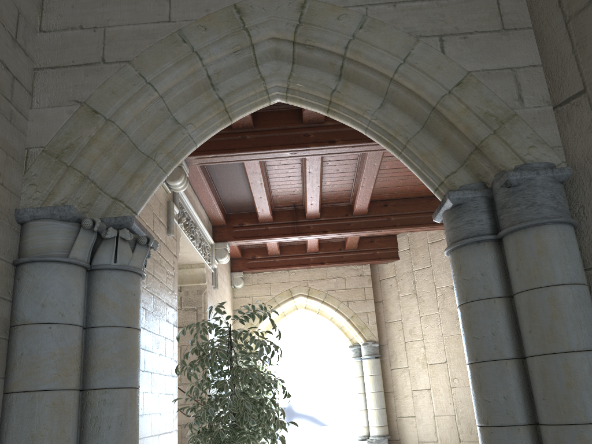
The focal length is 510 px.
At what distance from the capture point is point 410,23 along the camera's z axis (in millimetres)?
2188

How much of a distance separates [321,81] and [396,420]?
613 cm

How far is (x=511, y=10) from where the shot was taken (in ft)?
7.20

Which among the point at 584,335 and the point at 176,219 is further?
the point at 176,219

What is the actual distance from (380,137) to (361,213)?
13.4ft

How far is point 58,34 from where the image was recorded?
2.22 metres

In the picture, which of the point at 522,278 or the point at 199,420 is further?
the point at 199,420

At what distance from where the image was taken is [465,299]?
2037 mm

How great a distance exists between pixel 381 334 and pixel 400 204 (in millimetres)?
2296

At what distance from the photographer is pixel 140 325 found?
2110 mm

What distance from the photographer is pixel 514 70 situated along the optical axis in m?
2.10

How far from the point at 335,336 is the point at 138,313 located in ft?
24.8

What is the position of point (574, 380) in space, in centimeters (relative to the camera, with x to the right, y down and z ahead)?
(93, 45, 171)

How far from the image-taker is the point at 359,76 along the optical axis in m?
2.23

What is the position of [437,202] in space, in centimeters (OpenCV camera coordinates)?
(177, -55, 641)

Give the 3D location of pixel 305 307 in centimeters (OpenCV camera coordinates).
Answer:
(15, 94, 786)

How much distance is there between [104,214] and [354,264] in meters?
5.92

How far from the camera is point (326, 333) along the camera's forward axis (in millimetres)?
9431

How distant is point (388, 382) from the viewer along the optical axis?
753cm

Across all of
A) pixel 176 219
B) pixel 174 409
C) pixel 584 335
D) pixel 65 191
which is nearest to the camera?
pixel 584 335

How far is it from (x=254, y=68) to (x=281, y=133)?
6.18 feet

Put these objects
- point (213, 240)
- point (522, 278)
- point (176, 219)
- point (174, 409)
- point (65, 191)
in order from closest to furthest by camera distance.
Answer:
1. point (522, 278)
2. point (65, 191)
3. point (174, 409)
4. point (176, 219)
5. point (213, 240)

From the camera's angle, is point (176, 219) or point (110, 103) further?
point (176, 219)
